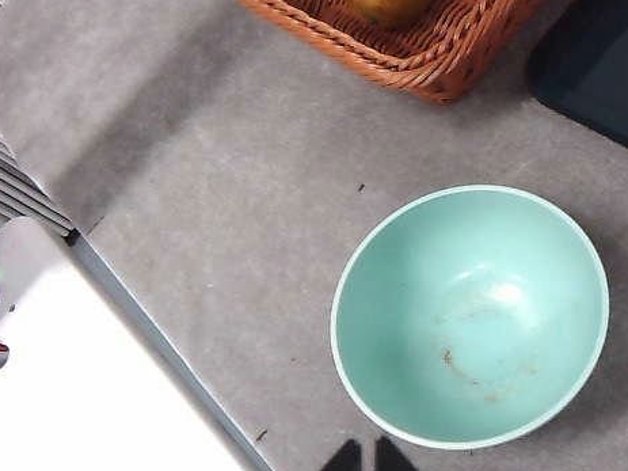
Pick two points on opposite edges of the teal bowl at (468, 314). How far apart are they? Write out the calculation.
Physical size: about 11.9 cm
Edges: (331, 317), (608, 317)
Size in pixels = 608 - 331 = 277 px
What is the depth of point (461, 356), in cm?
31.1
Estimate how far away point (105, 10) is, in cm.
54.6
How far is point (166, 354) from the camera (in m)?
0.39
